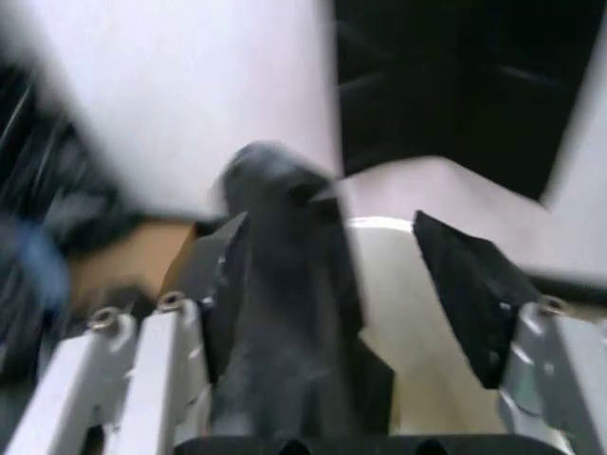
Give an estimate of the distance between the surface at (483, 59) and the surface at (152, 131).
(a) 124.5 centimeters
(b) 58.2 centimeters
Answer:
b
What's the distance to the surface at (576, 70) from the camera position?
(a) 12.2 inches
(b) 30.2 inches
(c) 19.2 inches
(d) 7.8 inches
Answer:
a
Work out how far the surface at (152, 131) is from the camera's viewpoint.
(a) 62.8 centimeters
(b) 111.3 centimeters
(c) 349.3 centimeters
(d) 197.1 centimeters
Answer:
a
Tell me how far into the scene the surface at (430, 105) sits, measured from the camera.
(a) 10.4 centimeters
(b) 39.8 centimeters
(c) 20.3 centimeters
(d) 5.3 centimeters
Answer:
b
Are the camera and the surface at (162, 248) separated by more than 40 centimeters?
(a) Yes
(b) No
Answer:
a
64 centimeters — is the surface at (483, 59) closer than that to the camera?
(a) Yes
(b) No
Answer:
a
